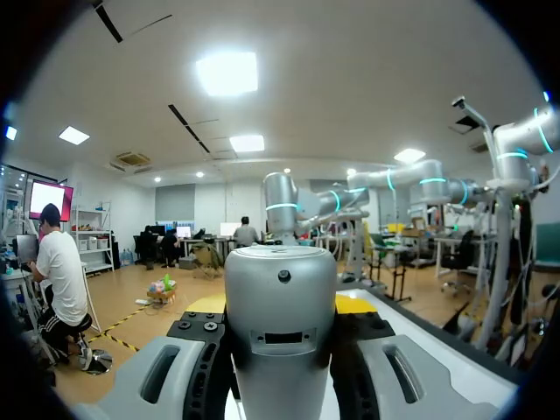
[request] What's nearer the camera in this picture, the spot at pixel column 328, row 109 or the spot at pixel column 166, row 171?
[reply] the spot at pixel column 328, row 109
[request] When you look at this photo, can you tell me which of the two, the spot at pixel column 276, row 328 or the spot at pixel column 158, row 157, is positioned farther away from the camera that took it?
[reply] the spot at pixel column 158, row 157
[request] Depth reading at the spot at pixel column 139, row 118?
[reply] about 1.75 metres
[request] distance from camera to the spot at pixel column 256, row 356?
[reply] about 0.06 metres
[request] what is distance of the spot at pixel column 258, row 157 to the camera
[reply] about 3.99 metres
